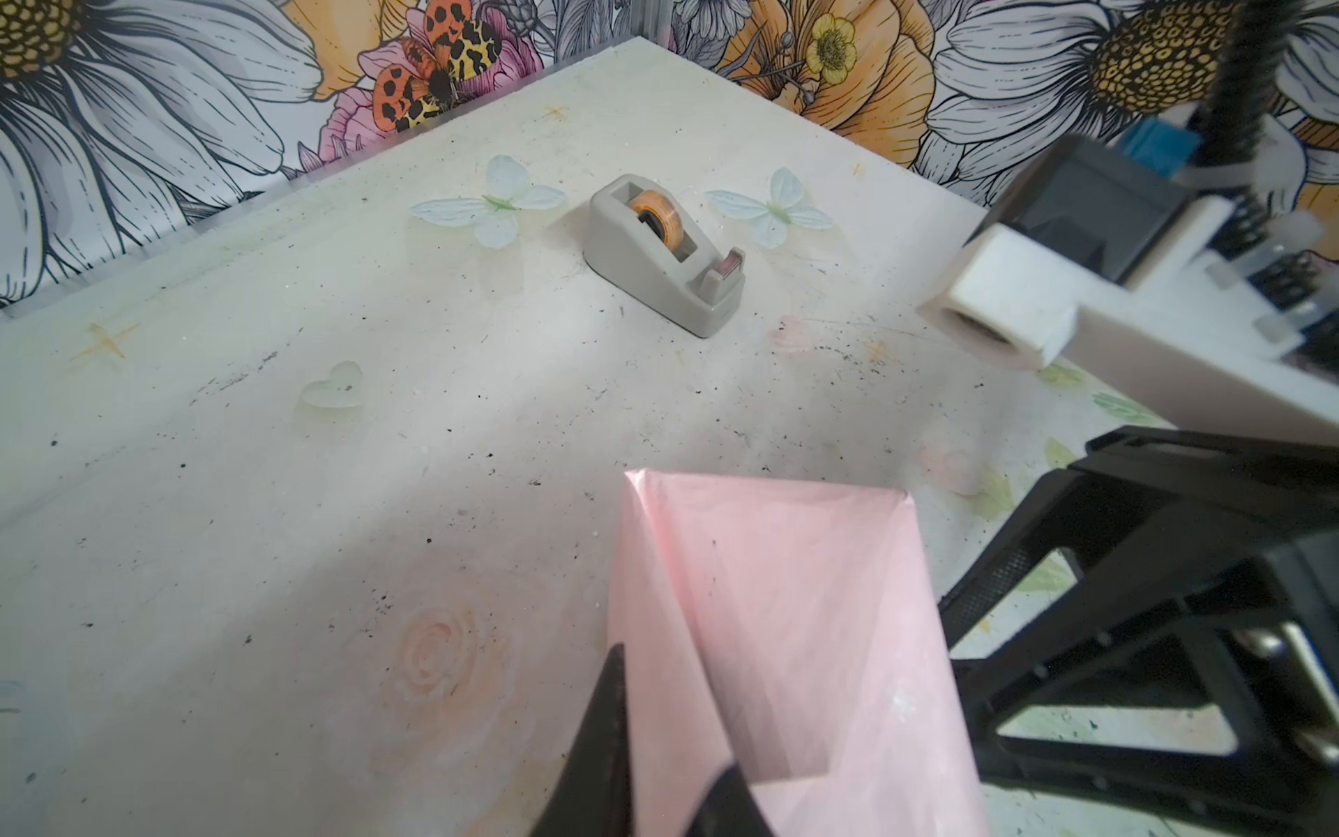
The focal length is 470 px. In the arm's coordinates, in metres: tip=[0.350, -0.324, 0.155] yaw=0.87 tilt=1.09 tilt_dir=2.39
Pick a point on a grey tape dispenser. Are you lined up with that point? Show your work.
Grey tape dispenser: at (667, 252)
Going straight down, the gripper lands at: (618, 724)
Gap right in the picture ≈ 0.023 m
Gap up in the picture ≈ 0.250 m
Picture right, in the arm's axes = (cos(yaw), sin(yaw)) = (cos(0.87), sin(0.87)) = (0.645, 0.764)
Picture up, in the arm's axes = (-sin(yaw), cos(yaw)) = (-0.764, 0.645)
Move = gap right × picture right + gap up × picture up = 0.023 × (0.645, 0.764) + 0.250 × (-0.764, 0.645) = (-0.176, 0.179) m
Goal = tip + move = (0.350, -0.324) + (-0.176, 0.179) = (0.174, -0.145) m
Distance to move = √((-0.176)² + 0.179²) = 0.251 m
Lined up (within 0.02 m)? 0.251 ≥ 0.02, so no
